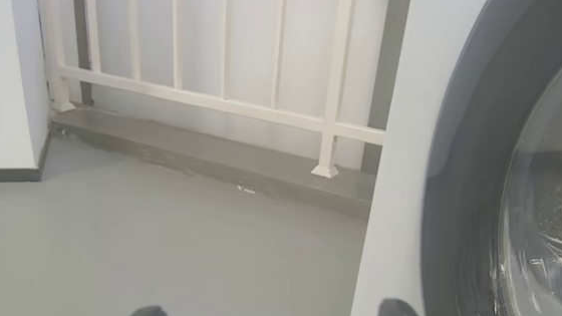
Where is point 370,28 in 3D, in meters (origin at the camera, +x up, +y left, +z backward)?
(0.365, -0.259, -1.535)

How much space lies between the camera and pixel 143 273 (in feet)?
3.704

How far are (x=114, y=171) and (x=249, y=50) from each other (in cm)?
62.9

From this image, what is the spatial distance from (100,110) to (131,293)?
1349 millimetres

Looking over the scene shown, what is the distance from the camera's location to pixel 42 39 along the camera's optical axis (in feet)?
6.832

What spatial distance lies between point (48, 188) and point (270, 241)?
76.6 centimetres

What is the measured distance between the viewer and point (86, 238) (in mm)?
1282

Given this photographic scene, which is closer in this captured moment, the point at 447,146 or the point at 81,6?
the point at 447,146

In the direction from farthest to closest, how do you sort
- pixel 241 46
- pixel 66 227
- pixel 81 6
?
1. pixel 81 6
2. pixel 241 46
3. pixel 66 227

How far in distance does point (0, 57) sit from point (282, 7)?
828mm

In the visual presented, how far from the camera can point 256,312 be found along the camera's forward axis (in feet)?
3.321

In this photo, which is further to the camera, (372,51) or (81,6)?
(81,6)

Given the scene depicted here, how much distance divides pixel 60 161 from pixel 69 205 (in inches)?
17.02

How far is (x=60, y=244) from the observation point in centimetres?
123.7

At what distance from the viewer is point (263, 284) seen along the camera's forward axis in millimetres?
1125

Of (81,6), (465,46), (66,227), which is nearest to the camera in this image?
(465,46)

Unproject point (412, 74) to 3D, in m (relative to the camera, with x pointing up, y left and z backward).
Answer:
(0.085, -0.139, -0.548)

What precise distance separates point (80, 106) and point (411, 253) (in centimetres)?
196.0

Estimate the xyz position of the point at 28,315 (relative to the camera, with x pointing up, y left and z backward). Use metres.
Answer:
(-0.307, 0.500, -0.939)

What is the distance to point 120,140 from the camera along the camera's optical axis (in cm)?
191.4

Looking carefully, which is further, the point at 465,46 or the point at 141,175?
the point at 141,175

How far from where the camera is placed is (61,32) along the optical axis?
210.1cm

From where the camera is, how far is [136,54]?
193.8cm
